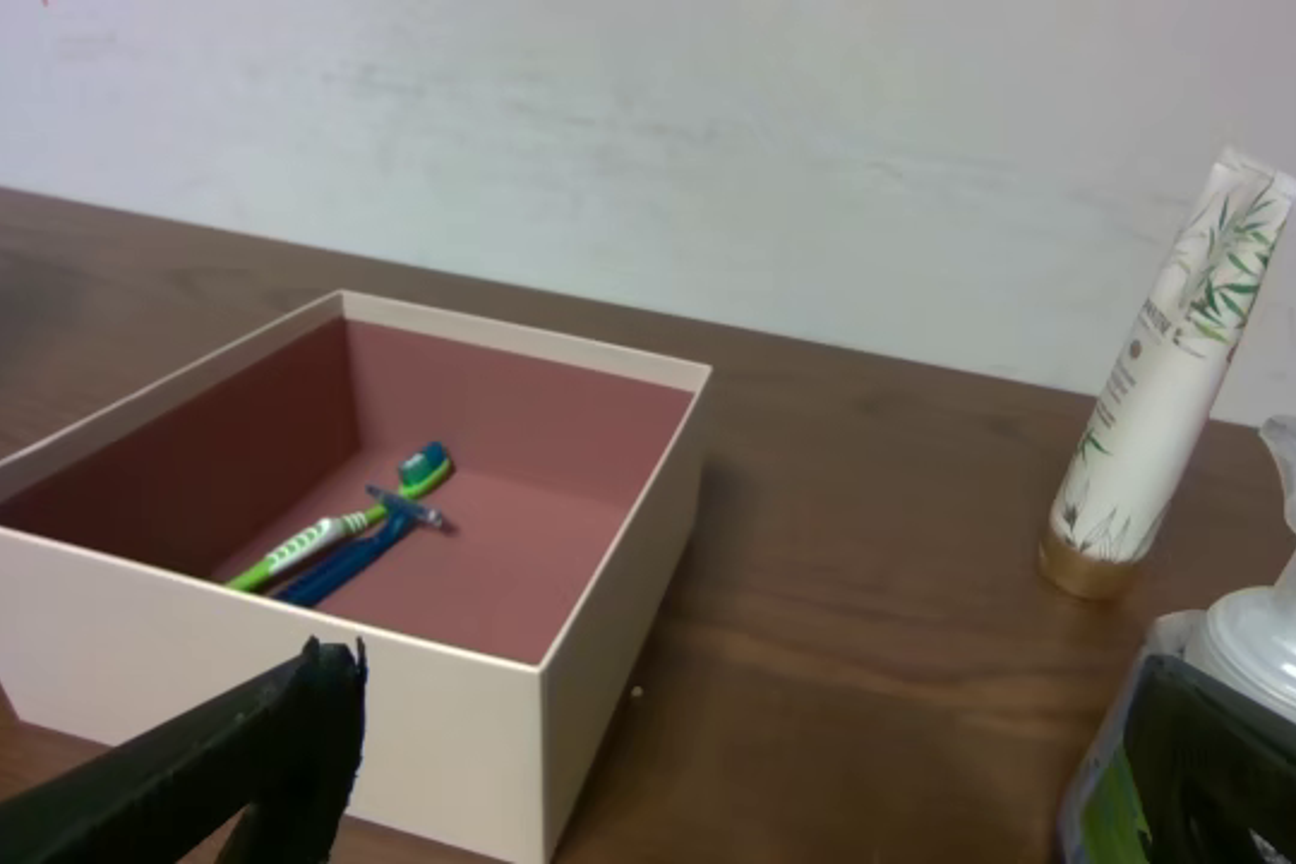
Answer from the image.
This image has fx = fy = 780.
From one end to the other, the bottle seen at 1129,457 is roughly 0.202m.
